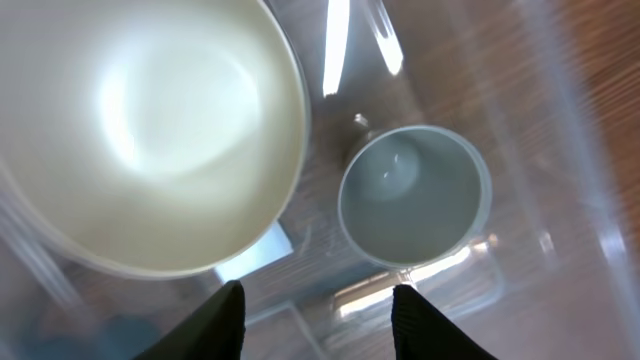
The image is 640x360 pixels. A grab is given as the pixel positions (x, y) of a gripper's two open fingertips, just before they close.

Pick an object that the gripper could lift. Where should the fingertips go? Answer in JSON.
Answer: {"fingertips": [[411, 185], [503, 202]]}

